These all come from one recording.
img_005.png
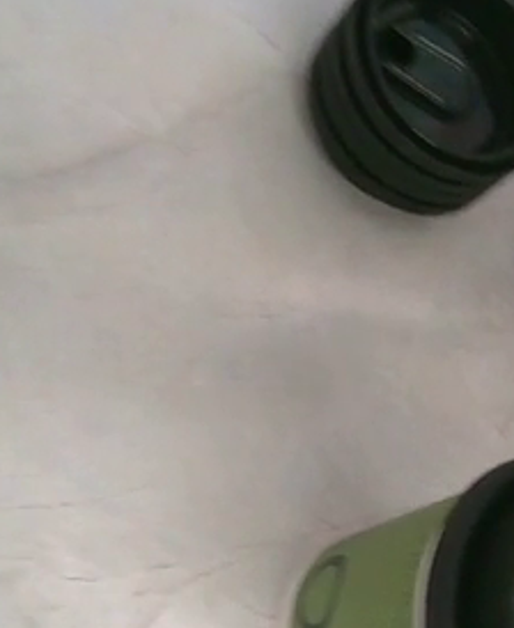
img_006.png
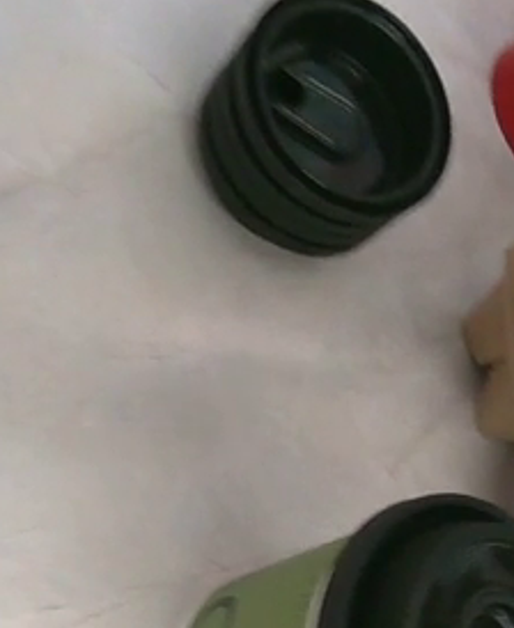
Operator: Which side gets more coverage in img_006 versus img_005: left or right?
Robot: right
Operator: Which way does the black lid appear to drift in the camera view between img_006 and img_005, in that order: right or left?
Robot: right
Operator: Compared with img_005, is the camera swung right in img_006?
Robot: yes
